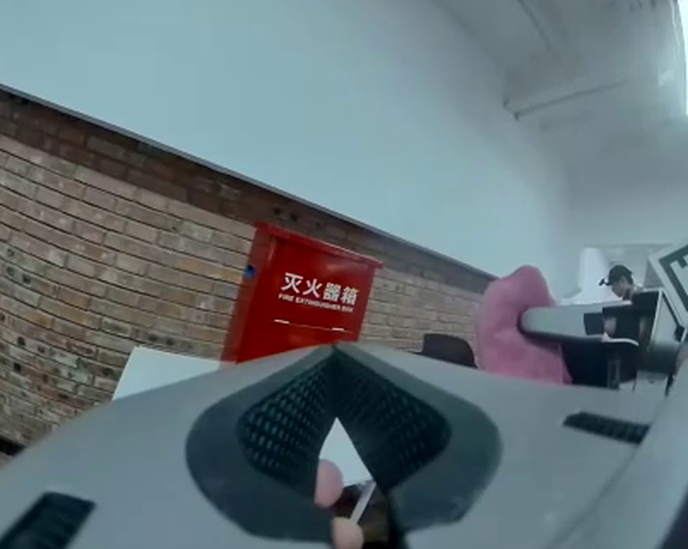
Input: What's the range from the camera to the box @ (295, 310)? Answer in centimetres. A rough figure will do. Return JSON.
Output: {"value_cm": 66}
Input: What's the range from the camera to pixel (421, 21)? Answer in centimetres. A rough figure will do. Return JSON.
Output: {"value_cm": 105}
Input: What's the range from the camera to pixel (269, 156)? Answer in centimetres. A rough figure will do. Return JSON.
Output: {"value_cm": 80}
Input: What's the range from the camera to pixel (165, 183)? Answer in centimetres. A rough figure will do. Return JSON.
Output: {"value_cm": 76}
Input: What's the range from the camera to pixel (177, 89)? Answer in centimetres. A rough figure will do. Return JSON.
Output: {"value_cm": 59}
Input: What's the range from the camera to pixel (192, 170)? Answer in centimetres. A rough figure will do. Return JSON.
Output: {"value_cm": 80}
